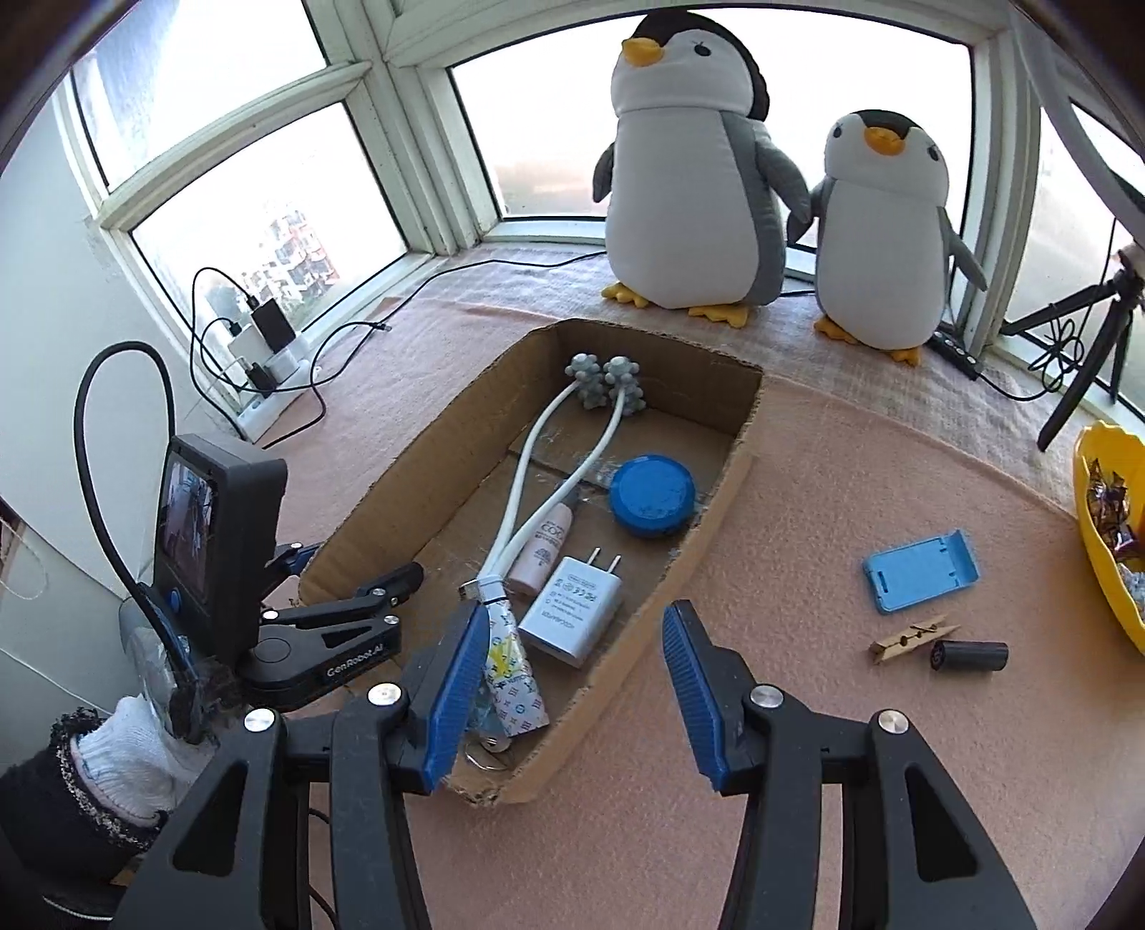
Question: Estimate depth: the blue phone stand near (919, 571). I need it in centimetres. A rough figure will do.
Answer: 20cm.

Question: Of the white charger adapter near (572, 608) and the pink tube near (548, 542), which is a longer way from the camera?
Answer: The pink tube.

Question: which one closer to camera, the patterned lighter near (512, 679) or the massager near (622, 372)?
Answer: The patterned lighter.

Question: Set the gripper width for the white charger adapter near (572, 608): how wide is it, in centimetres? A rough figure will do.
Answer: 4cm.

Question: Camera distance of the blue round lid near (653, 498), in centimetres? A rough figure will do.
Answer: 24cm.

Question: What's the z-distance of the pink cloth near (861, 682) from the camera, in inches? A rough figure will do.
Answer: 7in.

